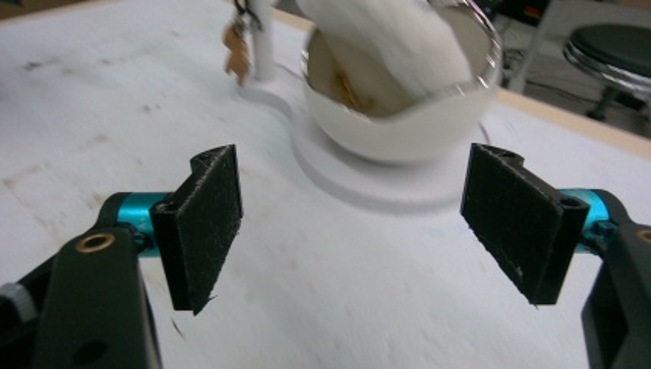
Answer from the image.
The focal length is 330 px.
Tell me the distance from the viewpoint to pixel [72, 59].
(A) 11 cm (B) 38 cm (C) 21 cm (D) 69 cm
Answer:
B
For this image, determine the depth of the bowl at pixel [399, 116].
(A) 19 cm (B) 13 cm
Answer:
A
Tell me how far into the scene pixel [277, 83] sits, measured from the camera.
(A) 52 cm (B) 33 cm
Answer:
B
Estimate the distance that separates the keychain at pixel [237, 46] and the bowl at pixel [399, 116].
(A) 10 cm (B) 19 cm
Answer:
B
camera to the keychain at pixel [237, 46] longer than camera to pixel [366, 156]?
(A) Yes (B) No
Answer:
A
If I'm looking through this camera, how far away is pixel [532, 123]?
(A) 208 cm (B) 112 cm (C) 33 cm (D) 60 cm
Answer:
C
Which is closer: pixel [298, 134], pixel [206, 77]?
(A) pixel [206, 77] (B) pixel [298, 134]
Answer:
B
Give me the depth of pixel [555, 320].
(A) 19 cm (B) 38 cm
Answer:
A
